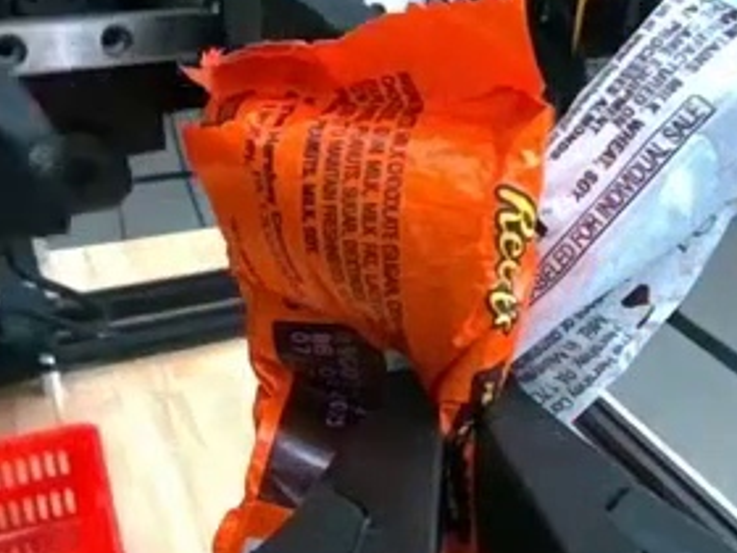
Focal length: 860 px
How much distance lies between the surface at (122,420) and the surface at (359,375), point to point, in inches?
19.1 inches
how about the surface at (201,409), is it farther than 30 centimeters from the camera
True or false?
true
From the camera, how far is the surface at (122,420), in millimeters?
557 millimeters
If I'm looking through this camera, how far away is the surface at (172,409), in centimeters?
57.0 centimeters
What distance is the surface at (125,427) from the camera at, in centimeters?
54.9 centimeters
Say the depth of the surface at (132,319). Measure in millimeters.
643 millimeters
